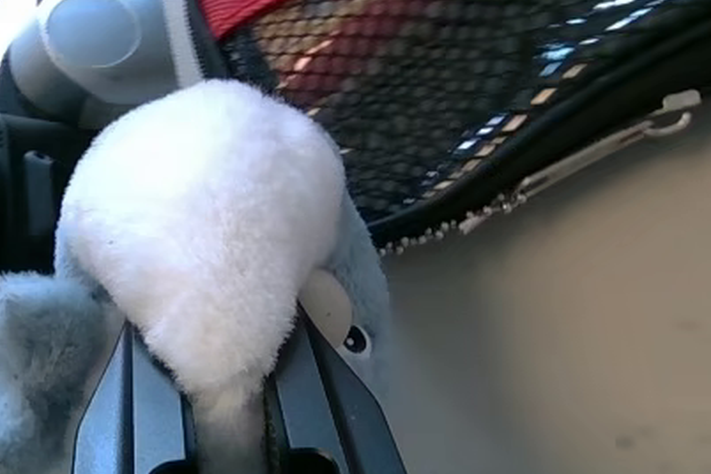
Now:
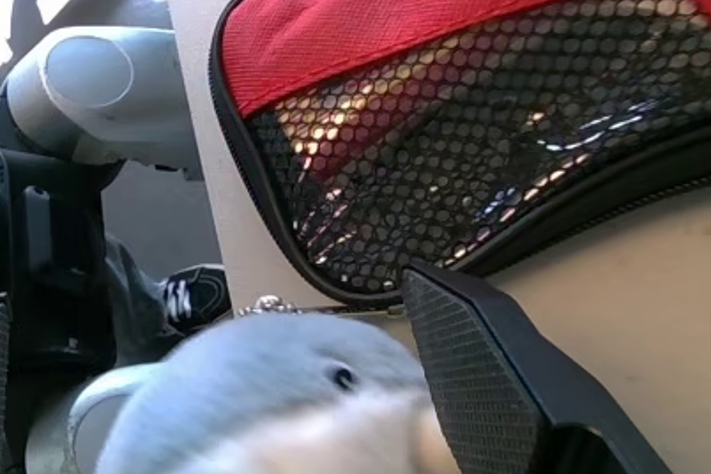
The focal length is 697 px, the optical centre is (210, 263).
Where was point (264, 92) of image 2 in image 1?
[238, 9]
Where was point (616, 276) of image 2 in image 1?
[656, 197]
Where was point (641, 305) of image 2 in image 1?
[687, 229]
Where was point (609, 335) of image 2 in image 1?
[648, 267]
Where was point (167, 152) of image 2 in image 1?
hidden
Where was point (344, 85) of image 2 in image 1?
out of view
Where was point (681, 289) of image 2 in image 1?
out of view
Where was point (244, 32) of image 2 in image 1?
out of view
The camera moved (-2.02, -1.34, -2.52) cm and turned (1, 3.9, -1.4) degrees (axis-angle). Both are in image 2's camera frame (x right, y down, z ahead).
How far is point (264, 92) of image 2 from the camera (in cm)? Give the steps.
Same point in image 1: (238, 9)
Lens distortion: small
Corrected for the turn = (238, 9) rotated by (-1, -3.9, 1.4) degrees = (197, 23)
Parallax in y = 23 - 92 = -69 px
Pixels from centre = 23 - 263 = -240 px
Depth = (focal length × move down - pixels from centre × move ahead) / parallax = (697 × (-1.34) - (-240) × (-2.52)) / (-69) = (-933.98 - 604.8) / (-69) = -1538.78 / (-69) = 22.3 cm
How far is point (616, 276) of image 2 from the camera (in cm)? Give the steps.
Same point in image 1: (656, 197)
Lens distortion: small
Corrected for the turn = (656, 197) rotated by (-1, -3.9, 1.4) degrees = (593, 222)
Parallax in y = 222 - 276 = -54 px
Pixels from centre = 222 - 263 = -41 px
Depth = (focal length × move down - pixels from centre × move ahead) / parallax = (697 × (-1.34) - (-41) × (-2.52)) / (-54) = (-933.98 - 103.32) / (-54) = -1037.3 / (-54) = 19.2 cm
